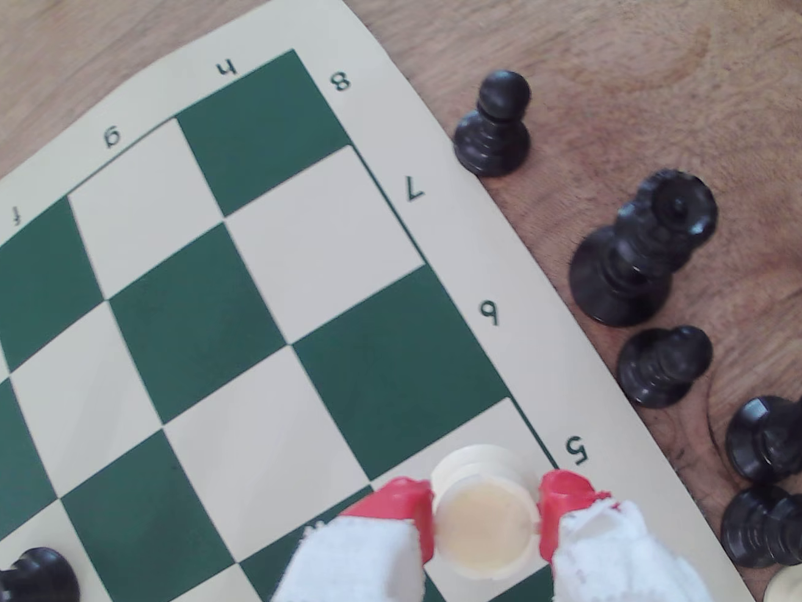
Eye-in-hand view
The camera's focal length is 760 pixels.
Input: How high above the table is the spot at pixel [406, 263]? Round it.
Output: Around 0 cm
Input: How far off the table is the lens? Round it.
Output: Around 17 cm
